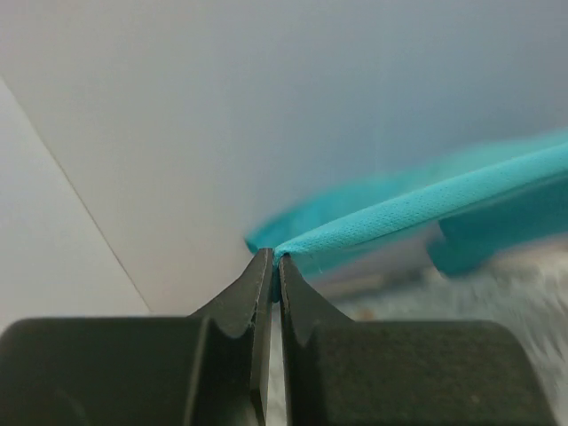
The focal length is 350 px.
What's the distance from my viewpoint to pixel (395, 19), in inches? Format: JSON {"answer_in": 13.9}
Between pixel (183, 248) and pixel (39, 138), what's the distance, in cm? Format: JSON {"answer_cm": 22.0}
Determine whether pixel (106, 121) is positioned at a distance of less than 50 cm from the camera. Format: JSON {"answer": true}
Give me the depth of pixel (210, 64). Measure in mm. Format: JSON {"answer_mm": 344}
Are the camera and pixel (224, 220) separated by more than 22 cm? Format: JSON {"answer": true}
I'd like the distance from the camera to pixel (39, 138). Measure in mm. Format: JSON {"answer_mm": 339}
